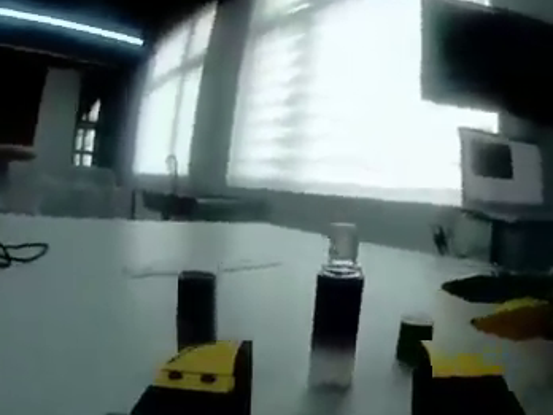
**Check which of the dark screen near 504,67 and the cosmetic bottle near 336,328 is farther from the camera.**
the dark screen

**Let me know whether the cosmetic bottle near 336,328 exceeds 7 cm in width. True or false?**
false

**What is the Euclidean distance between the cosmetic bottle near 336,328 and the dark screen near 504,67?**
~100.5 cm

